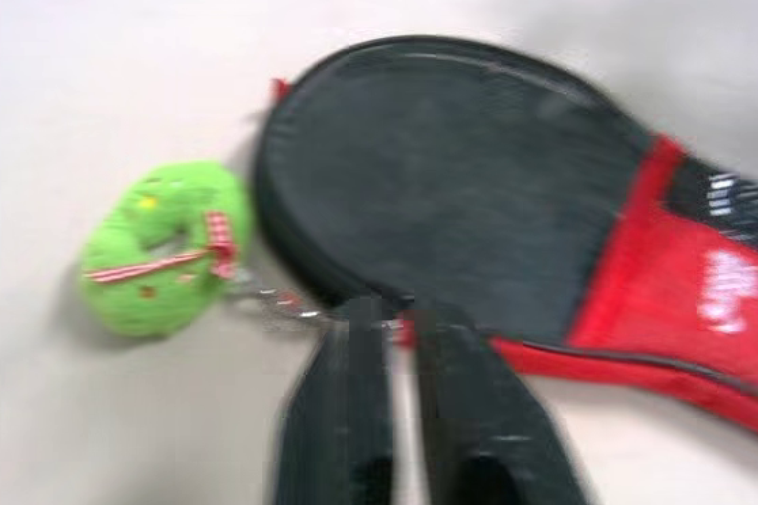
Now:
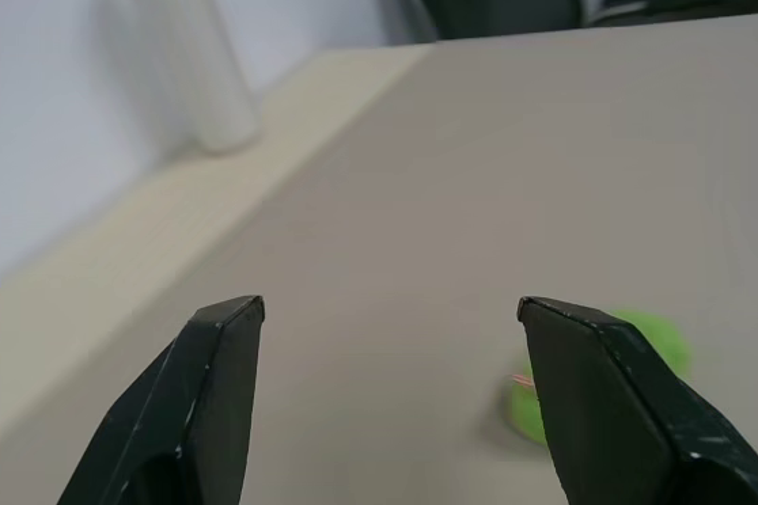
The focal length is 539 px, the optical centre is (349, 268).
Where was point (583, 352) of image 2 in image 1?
on the gripper
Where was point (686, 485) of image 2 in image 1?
on the gripper
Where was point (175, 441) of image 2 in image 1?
on the gripper
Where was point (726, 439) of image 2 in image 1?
on the gripper
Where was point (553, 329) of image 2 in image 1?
on the gripper
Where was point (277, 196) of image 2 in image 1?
out of view
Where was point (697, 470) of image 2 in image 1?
on the gripper
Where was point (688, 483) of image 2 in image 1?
on the gripper
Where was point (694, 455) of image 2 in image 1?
on the gripper
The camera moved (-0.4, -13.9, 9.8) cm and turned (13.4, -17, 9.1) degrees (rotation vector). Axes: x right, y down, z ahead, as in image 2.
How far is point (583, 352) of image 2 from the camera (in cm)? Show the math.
Same point in image 1: it moves with the camera, so can't triangulate
Depth by eye ≈ 7.8 cm
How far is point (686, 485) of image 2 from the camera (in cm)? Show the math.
Same point in image 1: it moves with the camera, so can't triangulate
Depth by eye ≈ 6.1 cm
